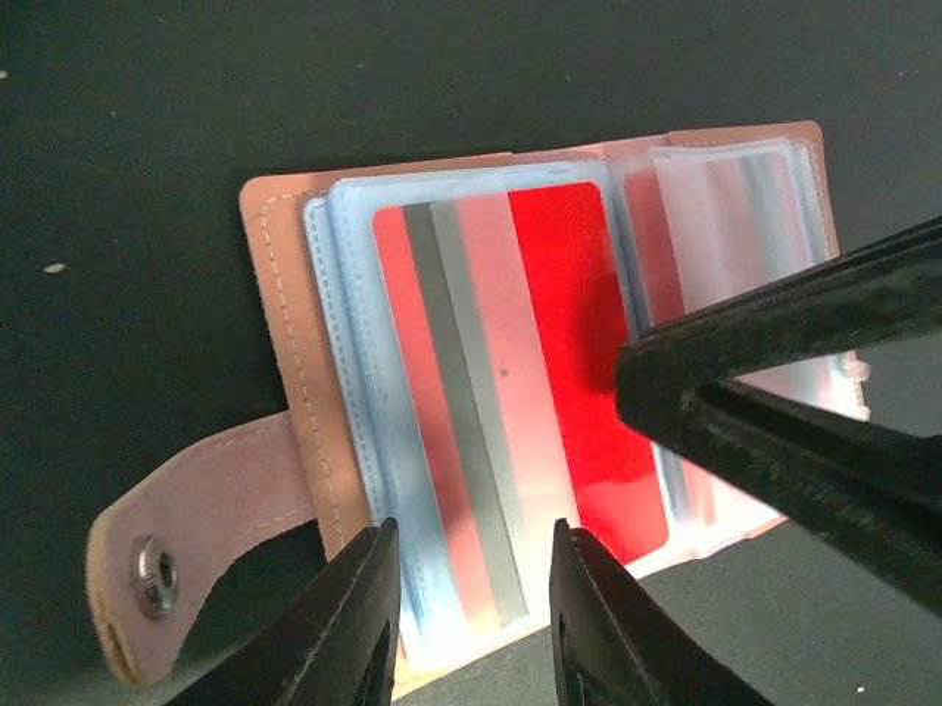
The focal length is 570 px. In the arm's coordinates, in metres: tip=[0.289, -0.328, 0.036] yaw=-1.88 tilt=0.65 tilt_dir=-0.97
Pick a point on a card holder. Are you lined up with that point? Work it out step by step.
Card holder: at (280, 280)
Going straight down, the gripper lands at: (426, 521)
Error right in the image: about -0.029 m
Error up in the image: about 0.049 m
Image right, in the arm's axes = (cos(yaw), sin(yaw)) = (cos(-1.88), sin(-1.88)) = (-0.304, -0.953)
Image up, in the arm's axes = (-sin(yaw), cos(yaw)) = (0.953, -0.304)
Move = error right * image right + error up * image up = -0.029 * (-0.304, -0.953) + 0.049 * (0.953, -0.304) = (0.056, 0.013) m
New position = tip + move = (0.289, -0.328) + (0.056, 0.013) = (0.345, -0.315) m
Distance to move = sqrt(0.056^2 + 0.013^2) = 0.057 m
Lined up (within 0.02 m)? 0.057 >= 0.02, so no
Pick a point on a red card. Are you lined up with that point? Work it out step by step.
Red card: at (567, 294)
Going straight down, the gripper lands at: (426, 521)
Error right in the image: about 0.033 m
Error up in the image: about 0.049 m
Image right, in the arm's axes = (cos(yaw), sin(yaw)) = (cos(-1.88), sin(-1.88)) = (-0.304, -0.953)
Image up, in the arm's axes = (-sin(yaw), cos(yaw)) = (0.953, -0.304)
Move = error right * image right + error up * image up = 0.033 * (-0.304, -0.953) + 0.049 * (0.953, -0.304) = (0.037, -0.046) m
New position = tip + move = (0.289, -0.328) + (0.037, -0.046) = (0.326, -0.374) m
Distance to move = sqrt(0.037^2 + (-0.046)^2) = 0.059 m
Lined up (within 0.02 m)? 0.059 >= 0.02, so no
